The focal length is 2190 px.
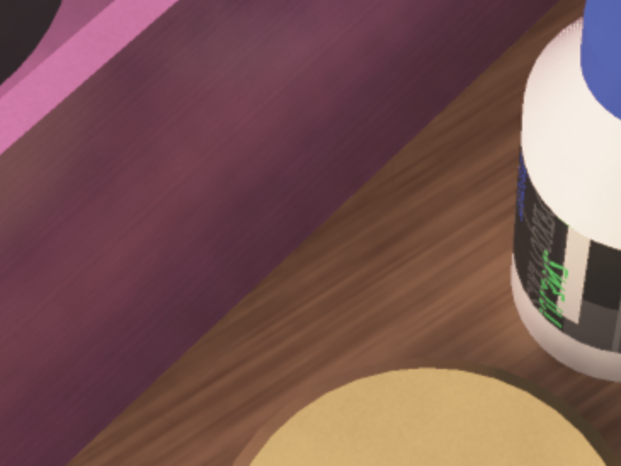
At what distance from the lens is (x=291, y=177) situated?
448mm

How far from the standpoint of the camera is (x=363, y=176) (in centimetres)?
47.7

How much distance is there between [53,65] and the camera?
358 mm

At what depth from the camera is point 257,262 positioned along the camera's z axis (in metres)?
0.463

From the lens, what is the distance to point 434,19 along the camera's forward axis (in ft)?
1.480

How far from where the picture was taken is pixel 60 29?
0.499 m
